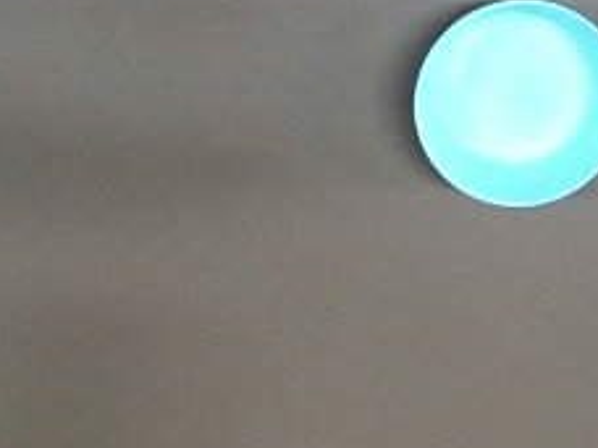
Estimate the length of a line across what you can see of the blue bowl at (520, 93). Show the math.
Real size ≈ 11.8 cm
Opposite edges: (520, 1), (520, 205)
Apparent size = 205 − 1 = 204 px
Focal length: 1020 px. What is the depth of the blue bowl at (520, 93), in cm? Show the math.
Distance = focal length × real size / apparent size = 1020 × 11.8 / 204 = 59.0 cm
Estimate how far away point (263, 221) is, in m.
0.62
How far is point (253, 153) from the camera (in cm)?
61.5
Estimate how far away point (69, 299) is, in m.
0.64
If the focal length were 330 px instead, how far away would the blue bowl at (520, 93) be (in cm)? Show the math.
Distance = focal length × real size / apparent size = 330 × 11.8 / 204 = 19.1 cm
